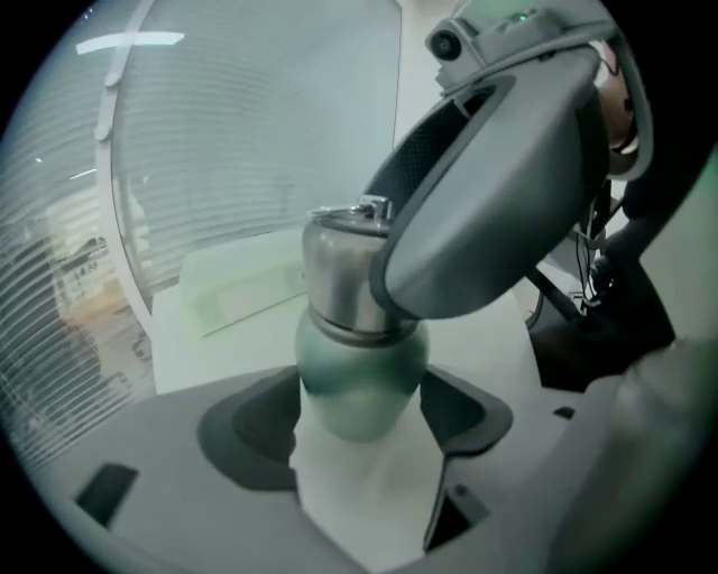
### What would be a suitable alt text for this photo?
A fisheye view of a grey robotic gripper at a container with a metallic top and a pale green lower part, above a white table.

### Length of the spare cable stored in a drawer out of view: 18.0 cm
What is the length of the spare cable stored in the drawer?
18.0 cm

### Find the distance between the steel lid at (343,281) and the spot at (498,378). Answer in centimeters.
20.7 cm

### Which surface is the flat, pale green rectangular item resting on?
The flat, pale green item is resting on the white table.

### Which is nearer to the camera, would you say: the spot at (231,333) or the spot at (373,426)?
the spot at (373,426)

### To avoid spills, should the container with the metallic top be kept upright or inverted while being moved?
Upright

